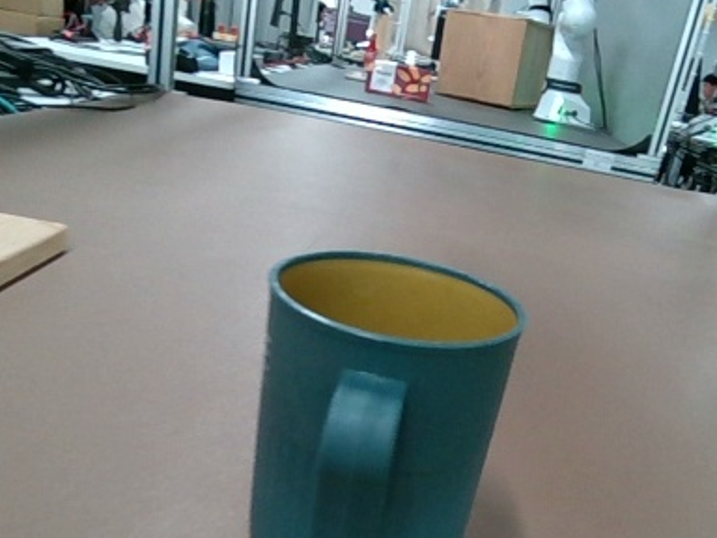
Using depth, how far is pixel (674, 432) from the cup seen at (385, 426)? 27.0 cm
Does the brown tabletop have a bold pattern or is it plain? The brown tabletop is plain, with no bold pattern.
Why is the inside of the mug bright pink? The inside of the mug is not pink; it is a mustard yellow.
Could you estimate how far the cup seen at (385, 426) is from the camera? 17.7 cm
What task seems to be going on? Approaching or picking up a mug
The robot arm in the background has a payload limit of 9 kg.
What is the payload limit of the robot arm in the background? The robot arm's payload limit is 9 kg.
